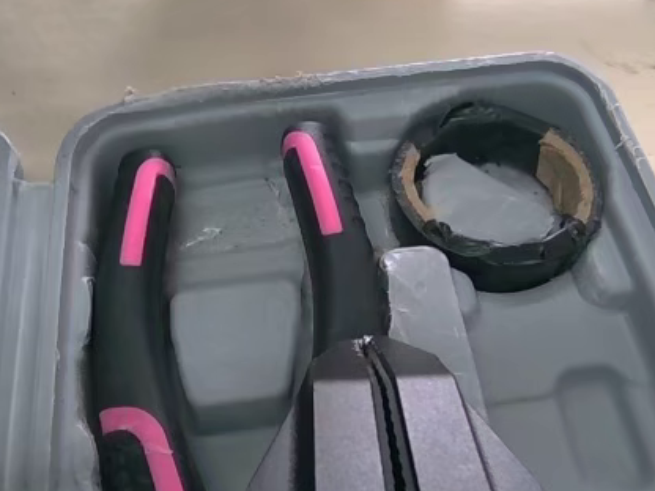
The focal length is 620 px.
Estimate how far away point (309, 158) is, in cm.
12.9
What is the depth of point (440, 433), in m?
0.068
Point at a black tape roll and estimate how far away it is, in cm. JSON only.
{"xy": [487, 134], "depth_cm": 13.9}
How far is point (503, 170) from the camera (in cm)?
14.1
